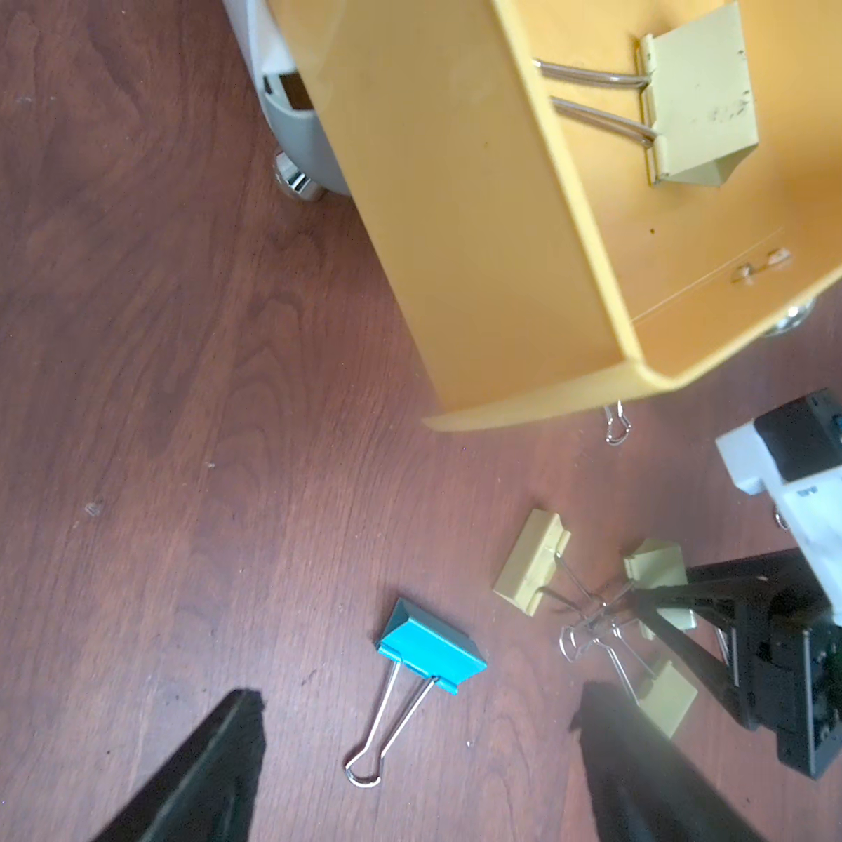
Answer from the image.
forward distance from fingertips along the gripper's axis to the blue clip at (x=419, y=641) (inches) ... 4
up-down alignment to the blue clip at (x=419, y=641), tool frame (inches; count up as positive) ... -4
